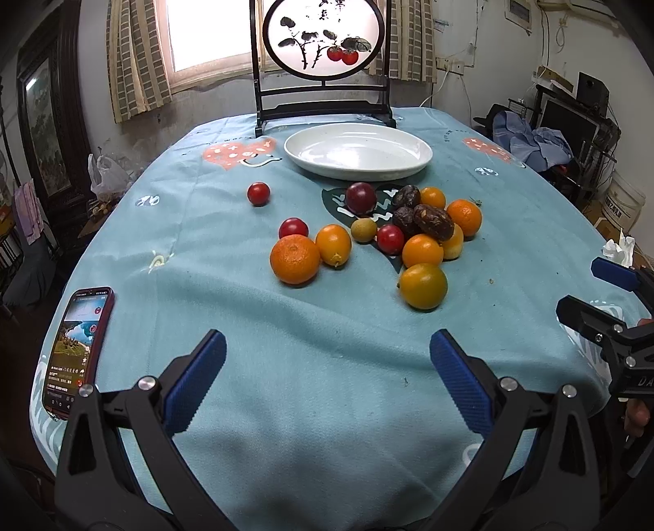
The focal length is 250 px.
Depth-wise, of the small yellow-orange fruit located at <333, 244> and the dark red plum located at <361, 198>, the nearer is the small yellow-orange fruit.
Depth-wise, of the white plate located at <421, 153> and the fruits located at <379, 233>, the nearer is the fruits.
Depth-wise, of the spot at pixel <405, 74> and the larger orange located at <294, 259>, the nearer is the larger orange located at <294, 259>.
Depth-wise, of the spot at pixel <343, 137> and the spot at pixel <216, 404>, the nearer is the spot at pixel <216, 404>.
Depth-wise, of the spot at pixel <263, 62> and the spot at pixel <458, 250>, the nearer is the spot at pixel <458, 250>.
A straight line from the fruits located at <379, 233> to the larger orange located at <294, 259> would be 92 mm long.
